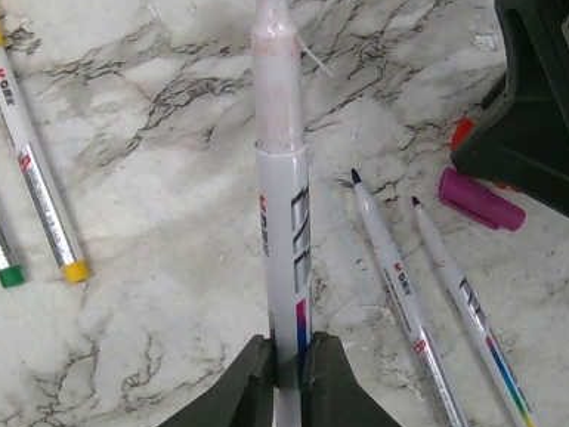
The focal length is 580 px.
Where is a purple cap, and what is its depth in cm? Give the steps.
Location: (481, 201)
Edge pixels: (441, 181), (520, 227)
Apparent size = sqrt((520 - 441)^2 + (227 - 181)^2) = 91 px
Physical size: about 4.1 cm
Depth = focal length * physical size / apparent size = 580 * 4.1 / 91 = 26.1 cm
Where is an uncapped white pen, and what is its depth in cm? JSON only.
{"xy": [280, 210], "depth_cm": 11.5}
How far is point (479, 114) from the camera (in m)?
0.262
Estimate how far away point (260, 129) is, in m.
0.106
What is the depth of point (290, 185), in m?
0.112
